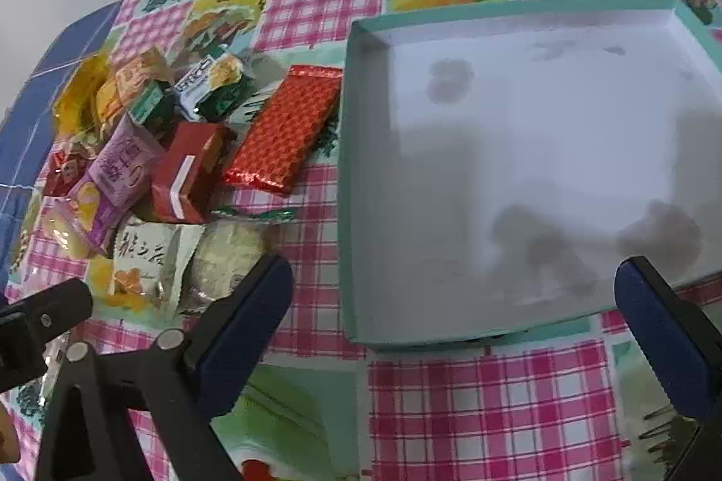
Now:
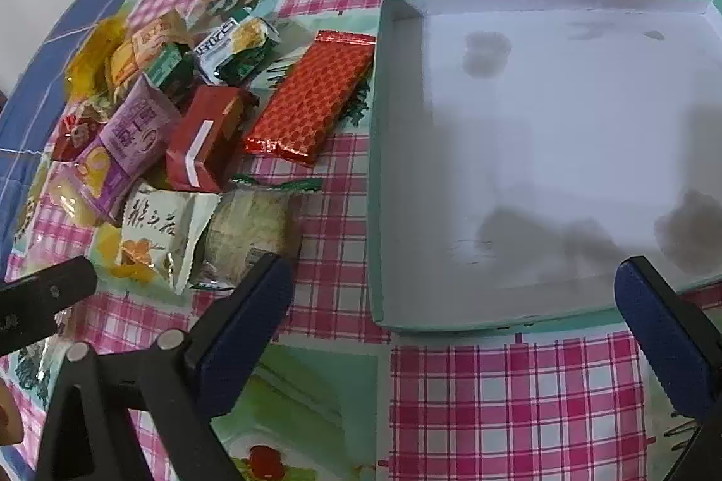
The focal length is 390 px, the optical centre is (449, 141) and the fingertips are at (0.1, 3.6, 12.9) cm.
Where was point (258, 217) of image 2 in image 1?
[239, 245]
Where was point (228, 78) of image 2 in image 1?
[207, 114]
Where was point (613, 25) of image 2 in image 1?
[574, 43]
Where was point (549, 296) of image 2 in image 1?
[517, 308]
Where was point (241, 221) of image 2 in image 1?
[224, 250]
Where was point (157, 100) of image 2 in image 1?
[141, 136]
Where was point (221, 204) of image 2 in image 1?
[205, 234]
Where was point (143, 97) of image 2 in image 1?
[128, 134]
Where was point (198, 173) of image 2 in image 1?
[183, 205]
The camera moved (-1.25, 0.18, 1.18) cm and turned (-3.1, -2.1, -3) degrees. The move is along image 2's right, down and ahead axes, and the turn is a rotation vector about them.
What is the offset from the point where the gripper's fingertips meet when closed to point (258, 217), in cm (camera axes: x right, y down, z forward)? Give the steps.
In image 1: (239, 245)
Lens distortion: too large to triangulate
Depth by eye ~ 18.4 cm
Right of the camera ~ -10.0 cm
Down from the camera ~ 3.9 cm
Offset = (right, down, depth) - fingertips = (-10.0, 3.9, 18.4) - (0.1, 3.6, 12.9) = (-10.1, 0.3, 5.5) cm
If I closed now, would that point be between the fingertips? no
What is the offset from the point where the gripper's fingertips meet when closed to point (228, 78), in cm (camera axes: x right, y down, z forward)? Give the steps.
In image 1: (207, 114)
Lens distortion: too large to triangulate
Depth by eye ~ 25.5 cm
Right of the camera ~ -16.6 cm
Down from the camera ~ -4.8 cm
Offset = (right, down, depth) - fingertips = (-16.6, -4.8, 25.5) - (0.1, 3.6, 12.9) = (-16.7, -8.4, 12.6) cm
If I closed now, would that point be between the fingertips? no
